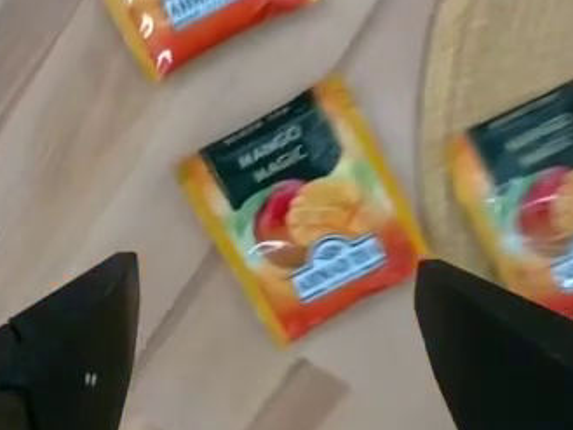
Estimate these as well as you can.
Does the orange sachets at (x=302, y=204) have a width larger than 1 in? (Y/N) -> Y
